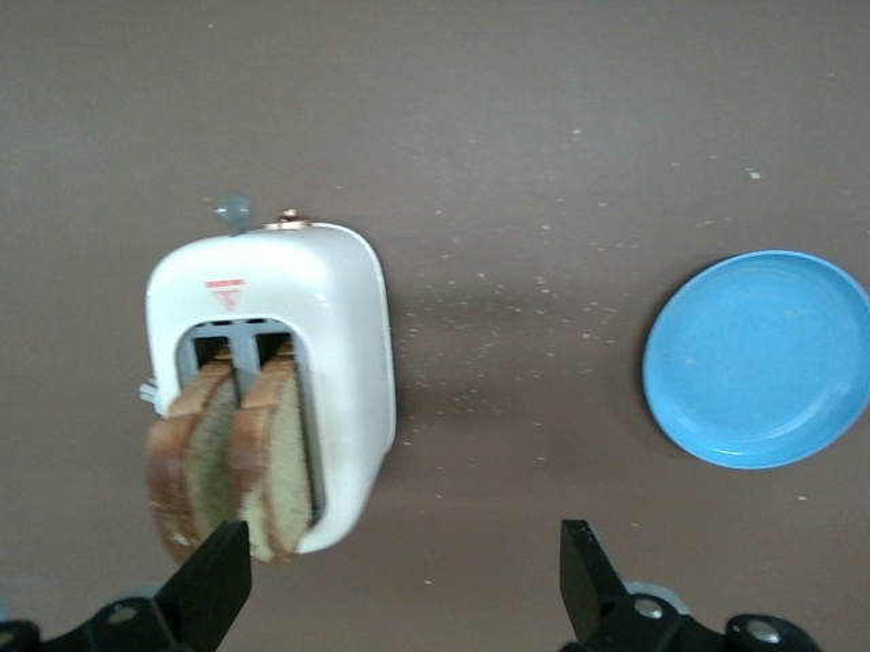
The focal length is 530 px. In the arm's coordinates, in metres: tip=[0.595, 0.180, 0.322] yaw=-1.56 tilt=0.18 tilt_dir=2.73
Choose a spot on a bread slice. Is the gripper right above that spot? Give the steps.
Bread slice: at (272, 455)
Going straight down, the gripper lands at: (453, 311)
Offset right in the image ~ -0.088 m
Offset up in the image ~ -0.031 m
Image right, in the arm's axes = (cos(yaw), sin(yaw)) = (cos(-1.56), sin(-1.56)) = (0.011, -1.000)
Image up, in the arm's axes = (-sin(yaw), cos(yaw)) = (1.000, 0.011)
Move = offset right * image right + offset up * image up = -0.088 * (0.011, -1.000) + (-0.031) * (1.000, 0.011) = (-0.032, 0.088) m
Target = tip + move = (0.595, 0.180) + (-0.032, 0.088) = (0.563, 0.268) m
Length of the move = sqrt((-0.032)**2 + 0.088**2) = 0.094 m
Lined up (within 0.02 m)? 0.094 >= 0.02, so no
